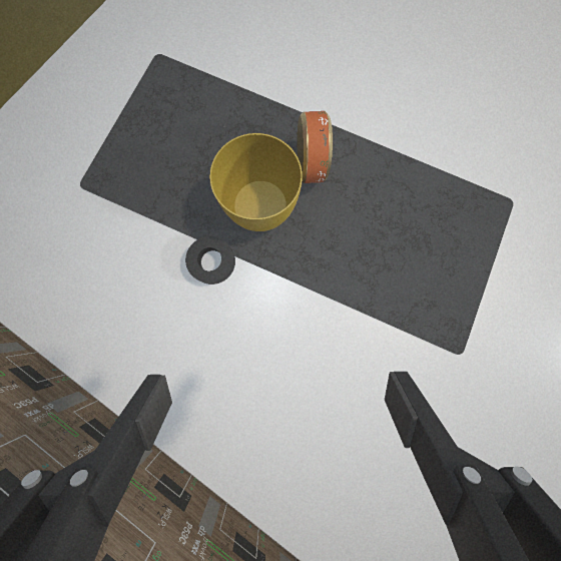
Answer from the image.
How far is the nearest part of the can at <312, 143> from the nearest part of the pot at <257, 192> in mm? 10 mm
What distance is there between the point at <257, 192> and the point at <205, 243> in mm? 108 mm
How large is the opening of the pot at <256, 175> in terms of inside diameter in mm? 102 mm
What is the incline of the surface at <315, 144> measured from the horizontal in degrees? 28 deg
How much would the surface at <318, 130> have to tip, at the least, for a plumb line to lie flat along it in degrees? 83 deg
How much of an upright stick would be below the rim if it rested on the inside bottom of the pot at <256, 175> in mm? 82 mm
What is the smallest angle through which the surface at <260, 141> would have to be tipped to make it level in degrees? 89 deg
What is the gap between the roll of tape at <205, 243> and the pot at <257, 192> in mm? 29 mm
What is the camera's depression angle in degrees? 82 deg
